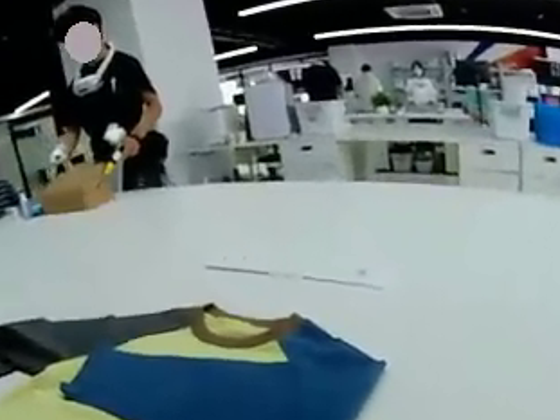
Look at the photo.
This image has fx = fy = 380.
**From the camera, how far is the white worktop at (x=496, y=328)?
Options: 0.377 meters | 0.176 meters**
0.377 meters

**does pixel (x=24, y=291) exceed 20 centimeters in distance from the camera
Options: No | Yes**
Yes

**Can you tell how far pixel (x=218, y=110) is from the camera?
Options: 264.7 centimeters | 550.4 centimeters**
264.7 centimeters

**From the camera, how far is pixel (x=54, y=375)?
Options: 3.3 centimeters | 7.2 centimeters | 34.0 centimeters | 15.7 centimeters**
34.0 centimeters

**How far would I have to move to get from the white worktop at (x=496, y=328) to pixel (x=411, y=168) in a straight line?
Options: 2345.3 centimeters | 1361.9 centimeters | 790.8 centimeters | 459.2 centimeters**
459.2 centimeters

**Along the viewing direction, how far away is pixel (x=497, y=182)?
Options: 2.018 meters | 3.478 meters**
2.018 meters

